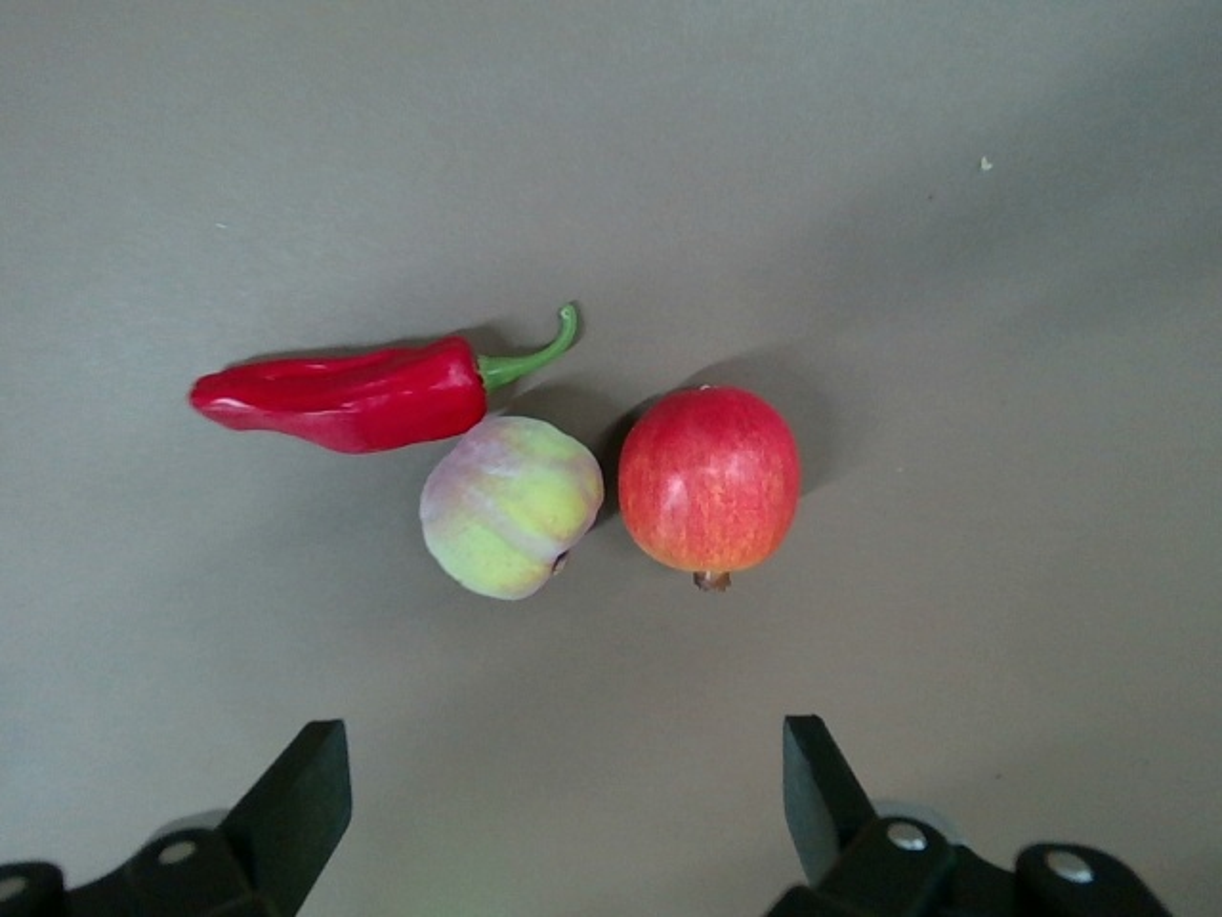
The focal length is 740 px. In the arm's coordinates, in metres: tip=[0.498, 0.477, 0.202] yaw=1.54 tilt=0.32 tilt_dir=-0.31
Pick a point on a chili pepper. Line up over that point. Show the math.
Chili pepper: at (354, 394)
Going straight down, the gripper lands at: (620, 444)
Gap right in the picture ≈ -0.111 m
Gap up in the picture ≈ 0.023 m
Picture right, in the arm's axes = (cos(yaw), sin(yaw)) = (cos(1.54), sin(1.54)) = (0.031, 1.000)
Picture up, in the arm's axes = (-sin(yaw), cos(yaw)) = (-1.000, 0.031)
Move = gap right × picture right + gap up × picture up = -0.111 × (0.031, 1.000) + 0.023 × (-1.000, 0.031) = (-0.026, -0.110) m
New position = tip + move = (0.498, 0.477) + (-0.026, -0.110) = (0.472, 0.367) m
Length of the move = √((-0.026)² + (-0.110)²) = 0.113 m
Lined up already (within 0.02 m)? 0.113 ≥ 0.02, so no
